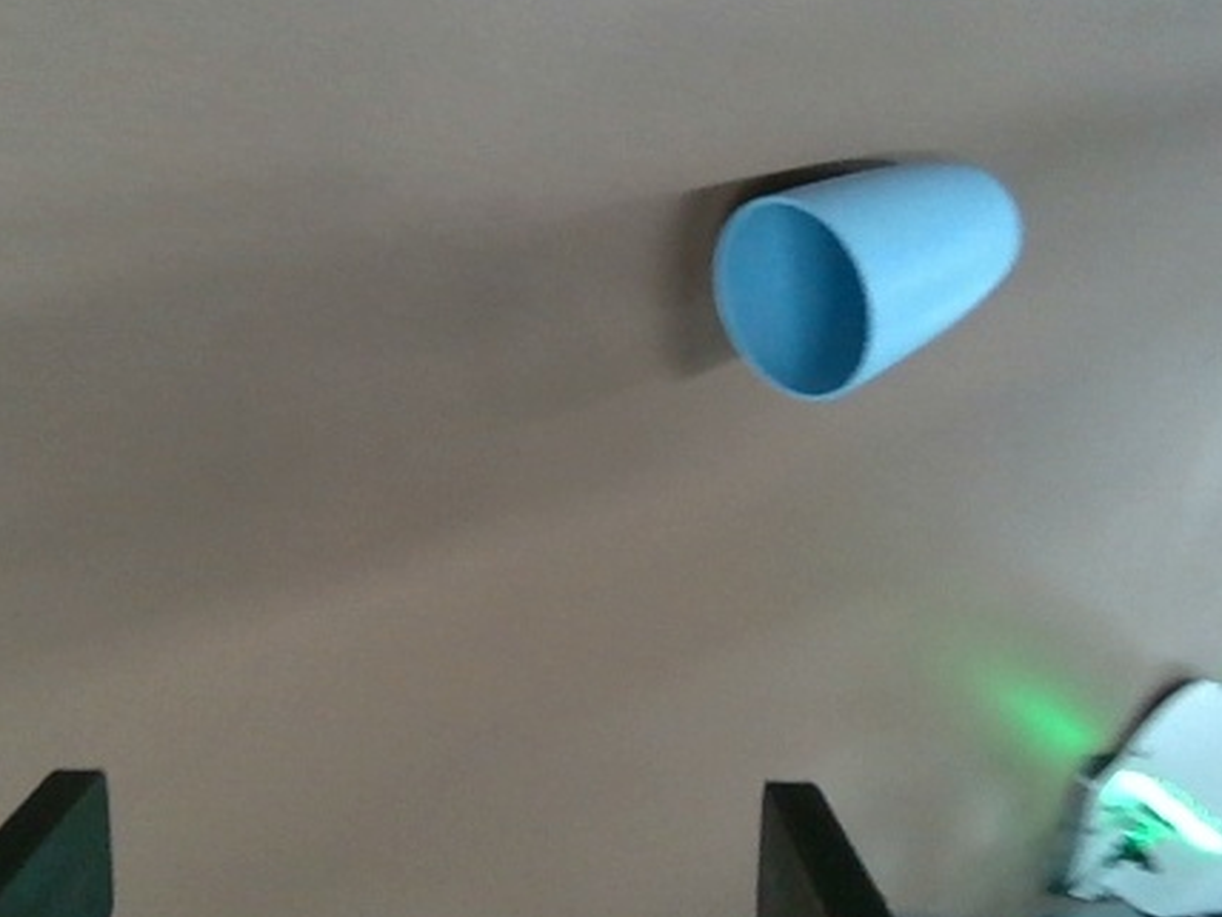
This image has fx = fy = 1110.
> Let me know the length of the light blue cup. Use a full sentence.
A ruler laid along the light blue cup would read about 12.5 cm.
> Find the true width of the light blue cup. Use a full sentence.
Side to side, the width of the light blue cup is about 7.2 cm.
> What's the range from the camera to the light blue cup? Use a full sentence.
As far as I can tell, the light blue cup is 40.0 cm from the camera.
